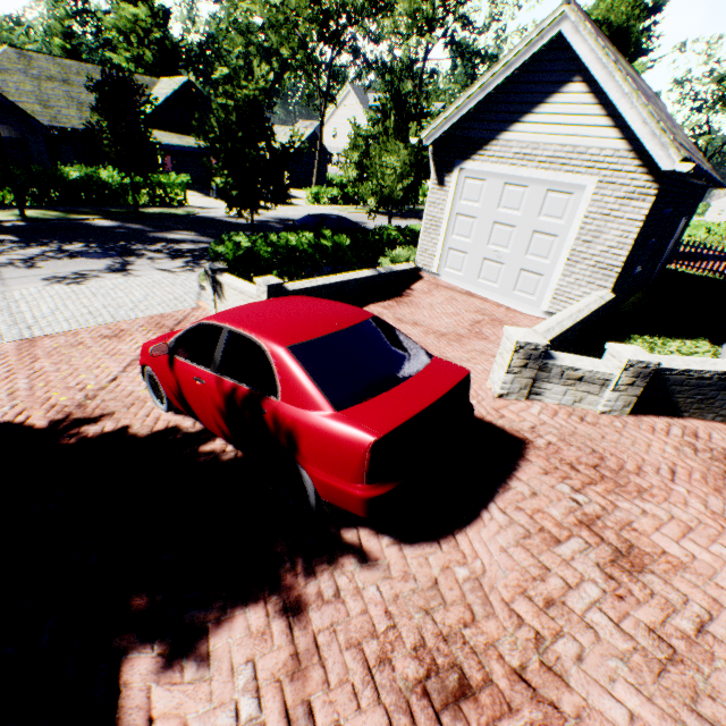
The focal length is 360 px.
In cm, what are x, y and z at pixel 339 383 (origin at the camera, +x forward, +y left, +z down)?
(306, 20, 18)

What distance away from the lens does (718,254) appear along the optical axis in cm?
1591

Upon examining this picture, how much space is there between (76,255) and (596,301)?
16206mm

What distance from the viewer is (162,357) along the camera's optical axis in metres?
4.60

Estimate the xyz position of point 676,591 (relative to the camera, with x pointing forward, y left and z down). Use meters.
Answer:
(2.86, -2.47, 1.80)

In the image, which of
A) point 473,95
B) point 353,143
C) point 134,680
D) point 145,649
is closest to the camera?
point 134,680

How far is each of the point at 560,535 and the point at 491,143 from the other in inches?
354

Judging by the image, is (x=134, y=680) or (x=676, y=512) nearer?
(x=134, y=680)

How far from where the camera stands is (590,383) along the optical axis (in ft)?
15.7

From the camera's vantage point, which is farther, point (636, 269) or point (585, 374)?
point (636, 269)

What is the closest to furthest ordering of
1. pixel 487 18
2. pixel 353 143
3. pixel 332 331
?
pixel 332 331 < pixel 353 143 < pixel 487 18

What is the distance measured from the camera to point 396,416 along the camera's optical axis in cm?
282

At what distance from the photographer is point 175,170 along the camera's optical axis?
31031 mm

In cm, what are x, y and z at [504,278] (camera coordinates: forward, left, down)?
(962, -374, -224)

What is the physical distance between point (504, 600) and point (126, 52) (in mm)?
75062

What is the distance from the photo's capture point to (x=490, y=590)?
2.73 meters

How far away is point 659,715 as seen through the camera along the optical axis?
2176 millimetres

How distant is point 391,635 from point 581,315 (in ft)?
20.2

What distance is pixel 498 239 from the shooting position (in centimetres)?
944

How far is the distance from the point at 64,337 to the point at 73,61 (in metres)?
33.3

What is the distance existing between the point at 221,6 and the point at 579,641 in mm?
102345

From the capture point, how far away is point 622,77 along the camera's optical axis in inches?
254

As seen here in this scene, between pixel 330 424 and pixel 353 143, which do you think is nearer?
pixel 330 424
